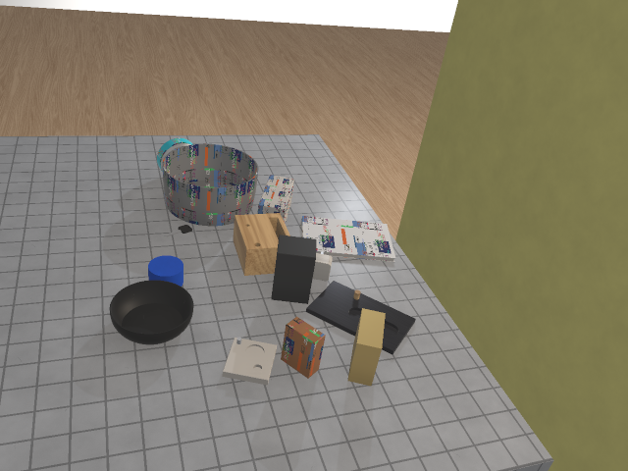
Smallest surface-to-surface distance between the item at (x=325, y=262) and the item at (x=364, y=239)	3 centimetres
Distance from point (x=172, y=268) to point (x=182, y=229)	16 centimetres
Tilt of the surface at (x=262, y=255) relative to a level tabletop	90°
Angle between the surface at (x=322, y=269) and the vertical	0°
